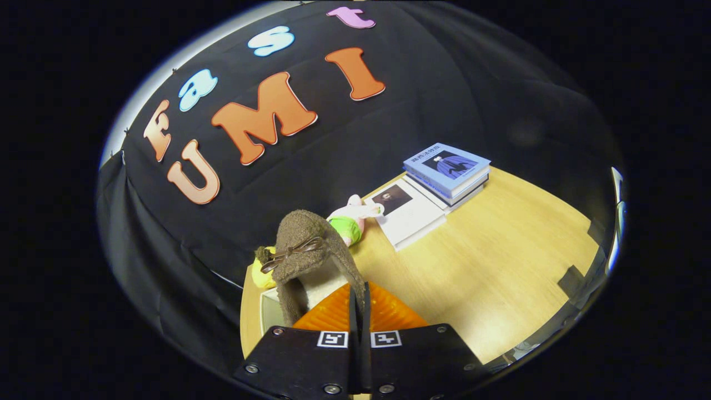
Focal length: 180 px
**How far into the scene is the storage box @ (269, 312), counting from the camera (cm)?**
28.2 cm

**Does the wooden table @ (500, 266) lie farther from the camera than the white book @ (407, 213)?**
no

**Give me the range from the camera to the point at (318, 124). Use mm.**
614 mm

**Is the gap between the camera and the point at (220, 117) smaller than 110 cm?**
yes

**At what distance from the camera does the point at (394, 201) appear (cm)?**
56.6 cm

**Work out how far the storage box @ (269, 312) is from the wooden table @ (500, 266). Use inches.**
19.2 in

